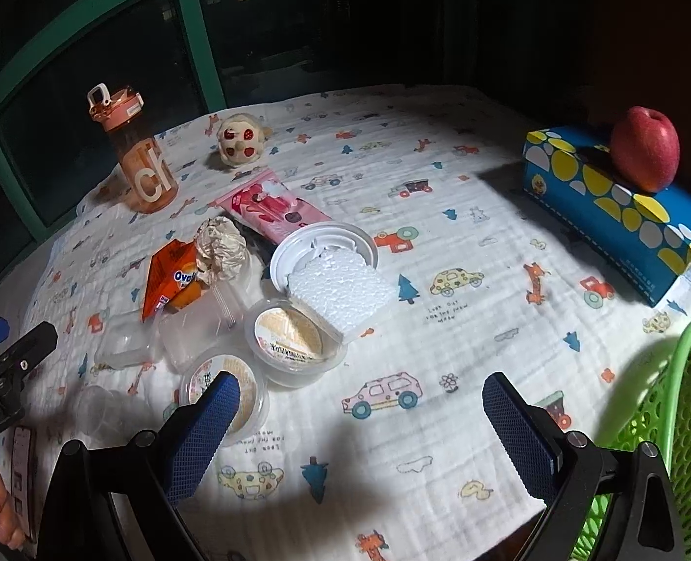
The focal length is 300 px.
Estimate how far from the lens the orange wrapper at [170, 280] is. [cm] ~23.3 centimeters
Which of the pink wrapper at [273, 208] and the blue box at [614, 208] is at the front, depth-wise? The blue box
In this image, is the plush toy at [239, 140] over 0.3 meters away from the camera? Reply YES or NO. YES
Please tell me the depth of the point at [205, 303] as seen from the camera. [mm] ~224 millimeters
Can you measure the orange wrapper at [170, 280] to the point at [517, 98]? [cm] ~76.3 centimeters
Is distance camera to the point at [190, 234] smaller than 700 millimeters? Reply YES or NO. YES
